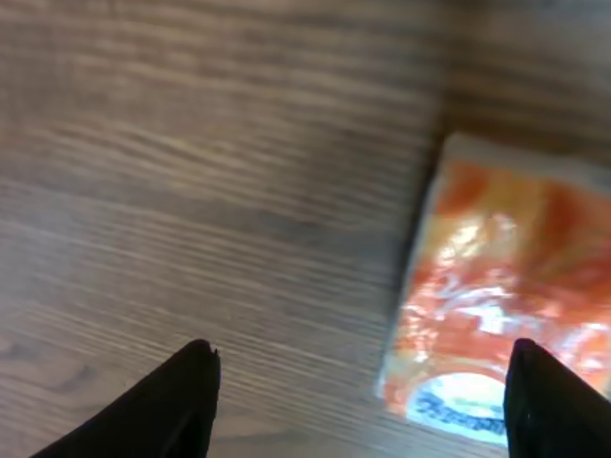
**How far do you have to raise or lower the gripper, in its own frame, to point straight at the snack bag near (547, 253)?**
1.2 centimetres up

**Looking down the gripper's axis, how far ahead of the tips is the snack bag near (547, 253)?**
2.5 centimetres

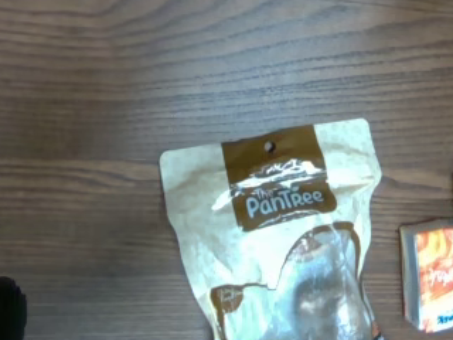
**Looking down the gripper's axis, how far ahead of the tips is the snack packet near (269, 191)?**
19.3 centimetres

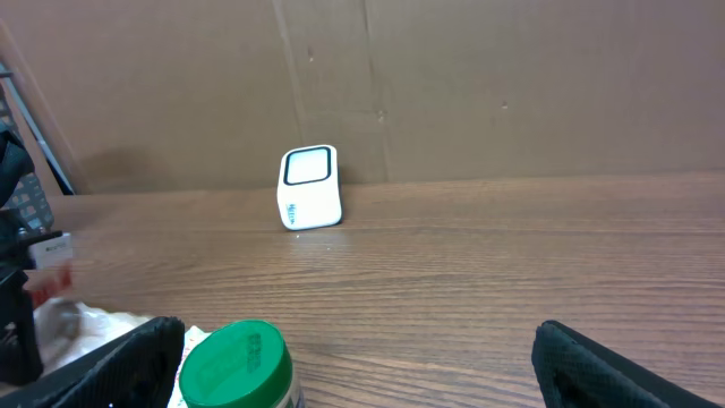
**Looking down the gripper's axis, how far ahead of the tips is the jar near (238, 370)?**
8.6 centimetres

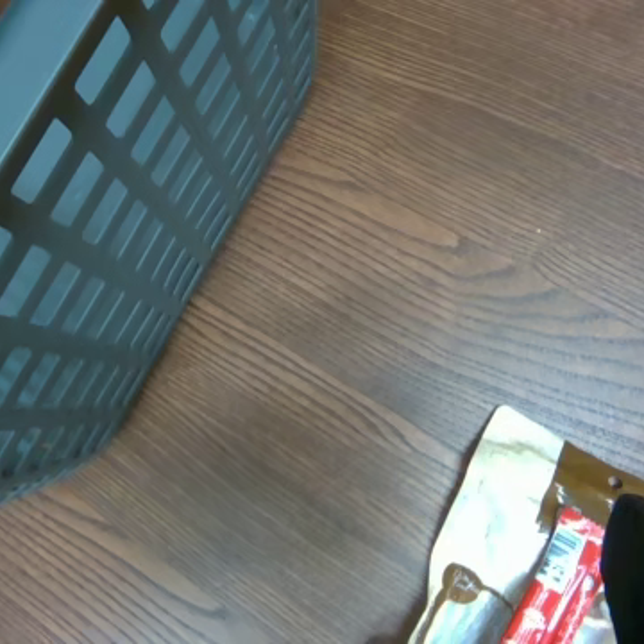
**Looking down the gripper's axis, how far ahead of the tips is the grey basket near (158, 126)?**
16.2 centimetres

